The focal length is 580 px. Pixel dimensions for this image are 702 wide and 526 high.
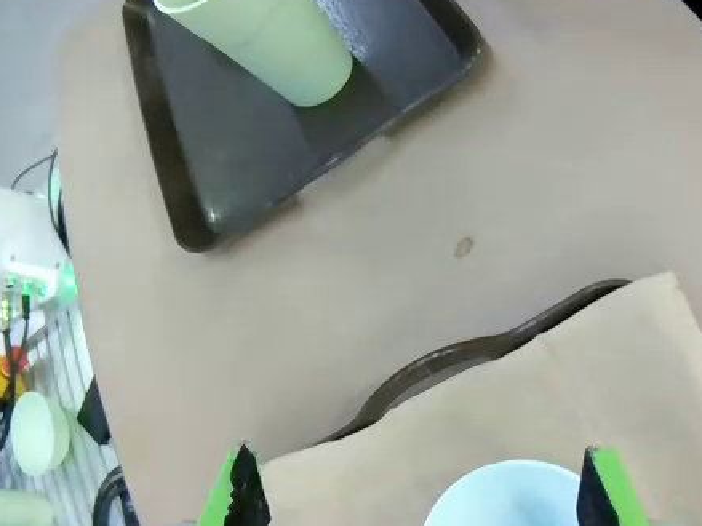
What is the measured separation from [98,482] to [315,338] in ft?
1.518

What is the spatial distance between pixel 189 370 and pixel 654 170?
38.0cm

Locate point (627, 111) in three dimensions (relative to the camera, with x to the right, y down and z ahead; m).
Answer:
(0.181, -0.104, 0.347)

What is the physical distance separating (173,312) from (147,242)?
7.9 centimetres

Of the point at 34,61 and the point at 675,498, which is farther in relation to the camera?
the point at 34,61

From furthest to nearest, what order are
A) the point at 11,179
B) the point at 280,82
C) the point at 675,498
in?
1. the point at 11,179
2. the point at 280,82
3. the point at 675,498

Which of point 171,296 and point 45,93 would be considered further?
point 45,93

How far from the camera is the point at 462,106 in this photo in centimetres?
40.3

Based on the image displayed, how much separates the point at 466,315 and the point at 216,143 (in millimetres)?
274

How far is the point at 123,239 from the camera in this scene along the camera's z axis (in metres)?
0.535

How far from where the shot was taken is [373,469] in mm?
353

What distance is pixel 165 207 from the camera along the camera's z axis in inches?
20.37

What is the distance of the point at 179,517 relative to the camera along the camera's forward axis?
0.433m

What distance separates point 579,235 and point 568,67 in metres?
0.125

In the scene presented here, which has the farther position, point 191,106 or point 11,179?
point 11,179

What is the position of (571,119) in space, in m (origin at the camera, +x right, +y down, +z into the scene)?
(0.146, -0.099, 0.363)

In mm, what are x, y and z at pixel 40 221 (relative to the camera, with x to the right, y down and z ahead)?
(-441, -63, 744)

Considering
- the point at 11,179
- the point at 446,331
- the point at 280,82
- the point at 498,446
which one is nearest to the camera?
the point at 498,446

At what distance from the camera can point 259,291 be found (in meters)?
0.445

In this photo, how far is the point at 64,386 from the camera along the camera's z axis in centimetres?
74.1

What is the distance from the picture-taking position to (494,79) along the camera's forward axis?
1.301 feet

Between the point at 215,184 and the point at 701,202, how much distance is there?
0.377 metres

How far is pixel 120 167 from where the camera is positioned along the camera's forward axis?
56.4cm
